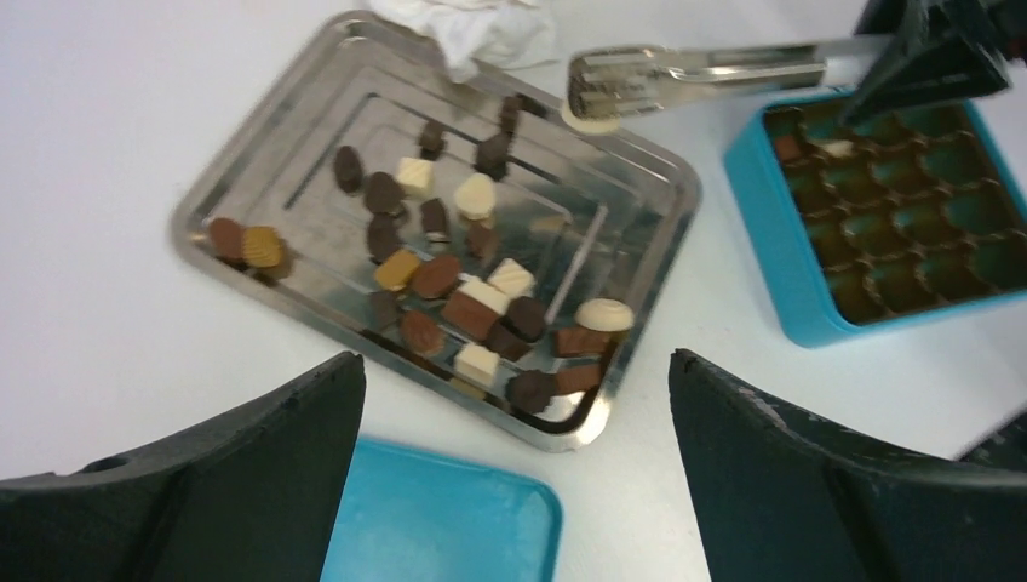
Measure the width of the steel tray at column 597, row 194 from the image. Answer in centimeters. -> 35cm.
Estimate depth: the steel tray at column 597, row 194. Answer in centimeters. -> 42cm.
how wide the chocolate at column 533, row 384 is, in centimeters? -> 3cm.
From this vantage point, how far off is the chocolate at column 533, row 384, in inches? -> 14in.
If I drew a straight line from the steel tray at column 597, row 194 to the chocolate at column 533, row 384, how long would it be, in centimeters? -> 16cm.
